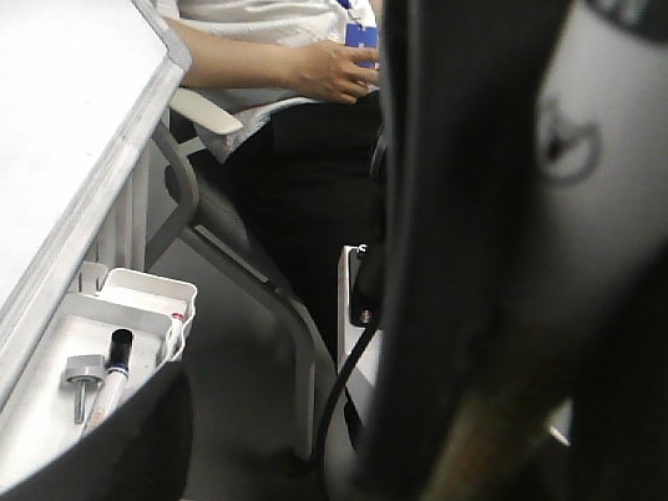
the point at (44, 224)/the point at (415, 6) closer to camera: the point at (415, 6)
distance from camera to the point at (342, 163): 92.6 centimetres
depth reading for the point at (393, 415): 6.3 centimetres
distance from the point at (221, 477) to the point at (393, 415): 113.7 centimetres
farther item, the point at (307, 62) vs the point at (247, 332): the point at (247, 332)
